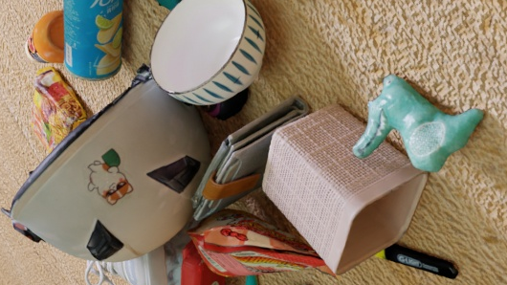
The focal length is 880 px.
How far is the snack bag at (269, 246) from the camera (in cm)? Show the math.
Edges: (189, 233), (331, 273)
True size ≈ 14.3 cm
Apparent size = √((331 − 189)² + (273 − 233)²) = 148 px
Depth = focal length × true size / apparent size = 880 × 14.3 / 148 = 85.0 cm
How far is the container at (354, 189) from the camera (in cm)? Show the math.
Edges: (290, 122), (395, 243)
True size ≈ 13.8 cm
Apparent size = √((395 − 290)² + (243 − 122)²) = 160 px
Depth = focal length × true size / apparent size = 880 × 13.8 / 160 = 75.9 cm
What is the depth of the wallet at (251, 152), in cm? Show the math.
Edges: (301, 98), (192, 222)
True size ≈ 15.7 cm
Apparent size = √((301 − 192)² + (222 − 98)²) = 165 px
Depth = focal length × true size / apparent size = 880 × 15.7 / 165 = 83.7 cm
